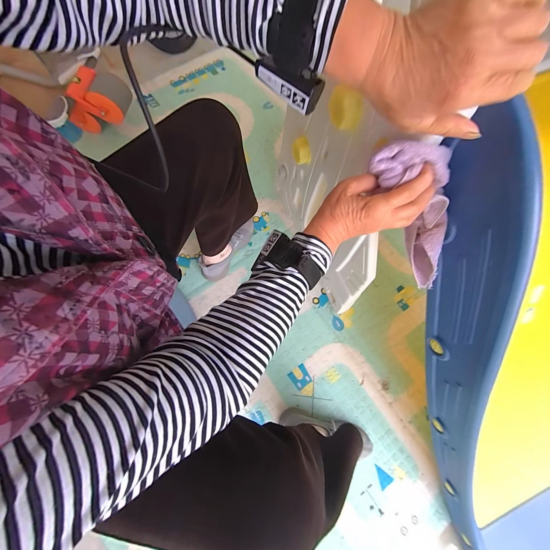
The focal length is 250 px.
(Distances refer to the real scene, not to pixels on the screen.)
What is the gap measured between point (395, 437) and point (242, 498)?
0.544 metres

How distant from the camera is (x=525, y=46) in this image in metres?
0.172

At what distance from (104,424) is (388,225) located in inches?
12.76

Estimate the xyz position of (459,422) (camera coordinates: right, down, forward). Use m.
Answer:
(0.331, 0.265, 0.440)

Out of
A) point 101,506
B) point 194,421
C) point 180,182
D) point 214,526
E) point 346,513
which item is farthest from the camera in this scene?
point 346,513

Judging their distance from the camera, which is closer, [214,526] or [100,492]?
[100,492]

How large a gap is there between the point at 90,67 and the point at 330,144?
0.865m

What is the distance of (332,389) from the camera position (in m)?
0.676

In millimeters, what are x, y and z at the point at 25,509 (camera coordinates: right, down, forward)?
(-112, 105, 110)

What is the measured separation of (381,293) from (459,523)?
0.553 metres

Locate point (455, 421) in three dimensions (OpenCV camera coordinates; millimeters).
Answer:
(329, 267, 447)

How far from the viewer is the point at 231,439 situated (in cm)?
30.2

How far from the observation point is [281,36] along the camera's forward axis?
20.2 cm

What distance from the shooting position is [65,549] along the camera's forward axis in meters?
0.124

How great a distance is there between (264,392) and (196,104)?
0.664 m

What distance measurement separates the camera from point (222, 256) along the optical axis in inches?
27.00

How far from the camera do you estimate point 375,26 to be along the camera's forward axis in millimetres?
189

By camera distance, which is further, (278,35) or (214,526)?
(214,526)

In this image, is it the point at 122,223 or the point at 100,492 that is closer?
the point at 100,492

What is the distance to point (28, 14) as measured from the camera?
0.538 feet

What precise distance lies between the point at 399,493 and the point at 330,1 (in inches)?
35.10

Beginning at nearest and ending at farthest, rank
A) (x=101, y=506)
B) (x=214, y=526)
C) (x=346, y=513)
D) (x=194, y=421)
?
1. (x=101, y=506)
2. (x=194, y=421)
3. (x=214, y=526)
4. (x=346, y=513)

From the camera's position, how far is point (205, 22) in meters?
0.216
